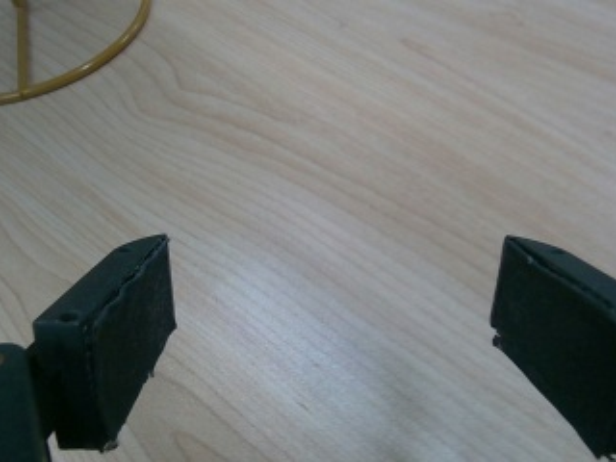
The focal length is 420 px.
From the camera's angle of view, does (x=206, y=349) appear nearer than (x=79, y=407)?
No

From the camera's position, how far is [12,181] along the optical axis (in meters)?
0.19

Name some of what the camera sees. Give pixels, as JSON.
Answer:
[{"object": "gold ring", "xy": [12, 66]}]

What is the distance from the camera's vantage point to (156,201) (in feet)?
0.60

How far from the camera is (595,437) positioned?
69mm

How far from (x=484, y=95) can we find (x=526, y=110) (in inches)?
0.87

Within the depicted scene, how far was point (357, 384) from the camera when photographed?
147 mm

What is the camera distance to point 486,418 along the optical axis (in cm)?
14.3

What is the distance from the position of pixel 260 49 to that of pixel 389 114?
84 millimetres

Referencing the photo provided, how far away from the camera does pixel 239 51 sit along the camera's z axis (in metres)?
0.23

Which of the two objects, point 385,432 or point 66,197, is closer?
point 385,432

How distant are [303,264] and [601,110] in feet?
0.57

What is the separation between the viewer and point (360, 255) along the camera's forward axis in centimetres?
17.2

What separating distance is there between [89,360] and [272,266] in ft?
0.36

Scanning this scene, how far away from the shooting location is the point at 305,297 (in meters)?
0.16

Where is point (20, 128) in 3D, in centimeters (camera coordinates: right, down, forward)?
(-14.5, -5.2, 20.4)

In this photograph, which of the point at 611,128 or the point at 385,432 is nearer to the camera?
the point at 385,432

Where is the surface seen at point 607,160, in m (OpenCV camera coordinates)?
(0.140, -0.033, 0.199)
